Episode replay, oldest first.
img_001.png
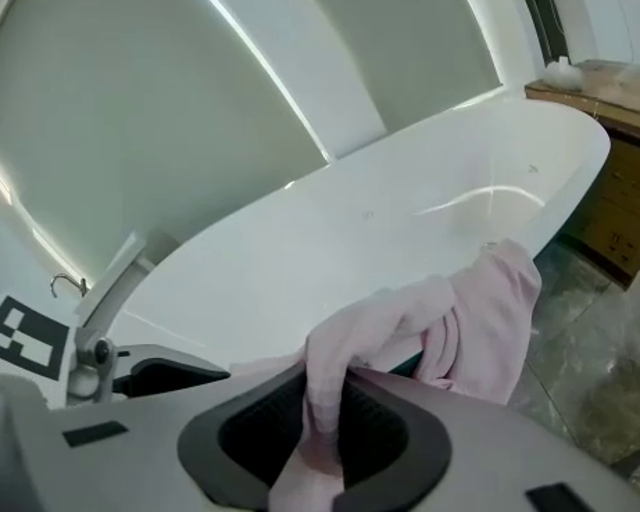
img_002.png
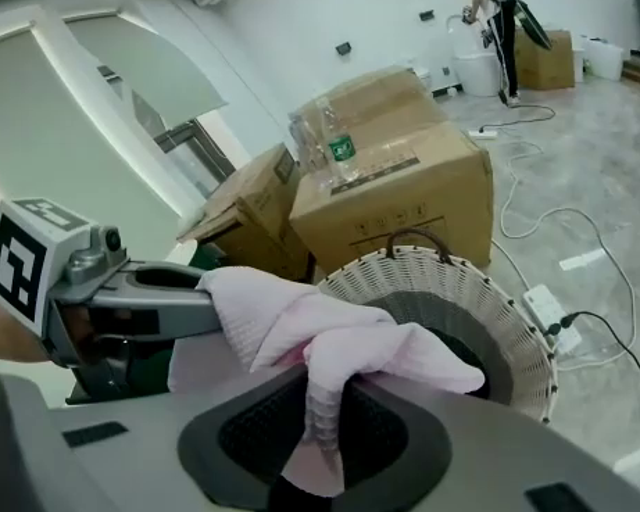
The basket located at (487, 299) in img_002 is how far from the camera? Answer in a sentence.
The camera is 26.4 centimetres from the basket located at (487, 299) in img_002.
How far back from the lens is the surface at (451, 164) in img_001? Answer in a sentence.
I'd estimate 61.1 centimetres.
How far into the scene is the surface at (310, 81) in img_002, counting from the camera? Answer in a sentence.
The surface at (310, 81) in img_002 sits about 234.0 centimetres away.
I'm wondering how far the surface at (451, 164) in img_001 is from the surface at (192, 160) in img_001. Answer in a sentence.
I'd say 98.8 centimetres.
